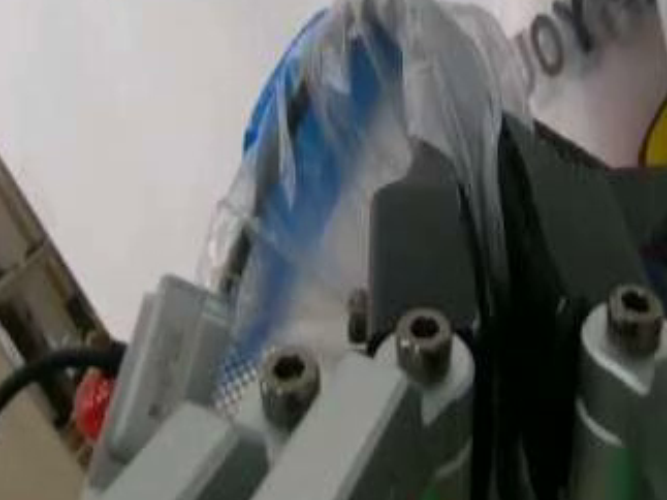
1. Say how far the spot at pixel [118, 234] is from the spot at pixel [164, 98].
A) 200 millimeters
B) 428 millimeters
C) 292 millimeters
A)
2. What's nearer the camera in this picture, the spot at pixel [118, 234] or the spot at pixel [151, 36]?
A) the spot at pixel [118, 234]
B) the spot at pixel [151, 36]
B)
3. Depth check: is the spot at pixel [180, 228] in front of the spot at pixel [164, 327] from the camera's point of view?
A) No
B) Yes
A)
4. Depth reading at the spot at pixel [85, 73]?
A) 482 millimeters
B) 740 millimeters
B)
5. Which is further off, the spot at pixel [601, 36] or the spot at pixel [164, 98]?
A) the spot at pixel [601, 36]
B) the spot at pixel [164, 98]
B)
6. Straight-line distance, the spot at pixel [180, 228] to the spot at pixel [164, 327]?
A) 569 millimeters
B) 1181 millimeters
A)
